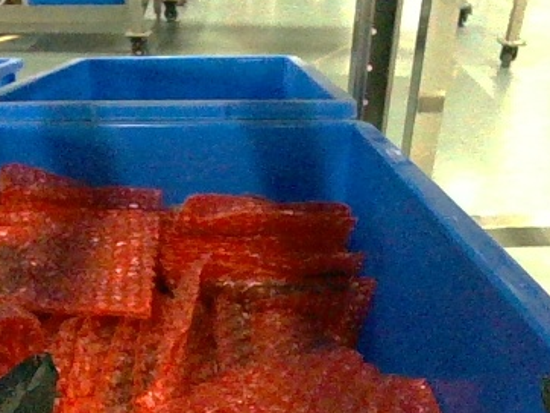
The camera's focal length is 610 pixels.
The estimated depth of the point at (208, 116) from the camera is 52.9 cm.
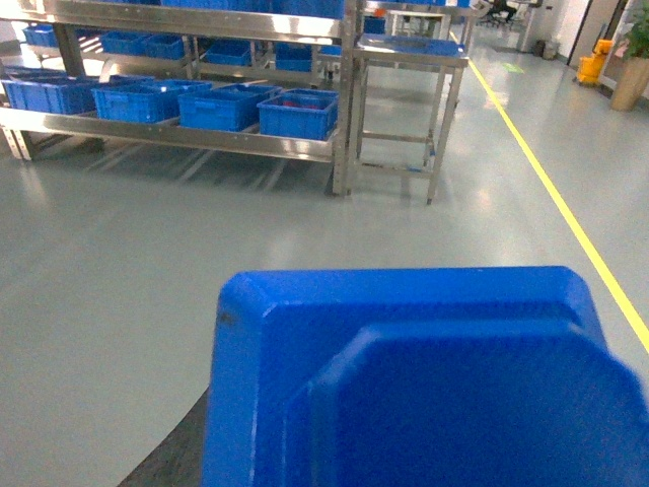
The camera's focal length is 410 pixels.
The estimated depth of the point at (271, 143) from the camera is 208.7 cm.
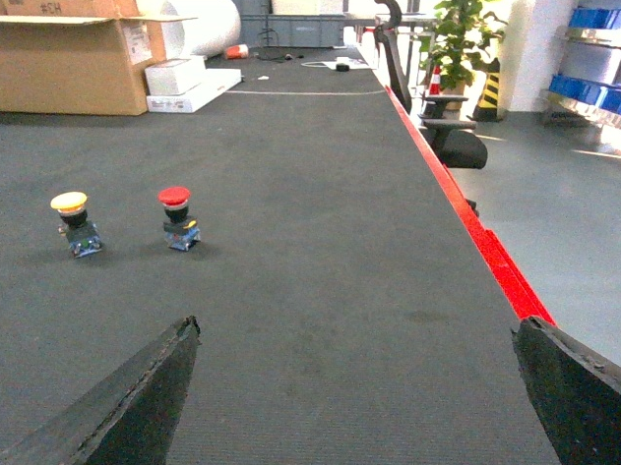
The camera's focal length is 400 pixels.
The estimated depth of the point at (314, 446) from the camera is 29.8 cm.
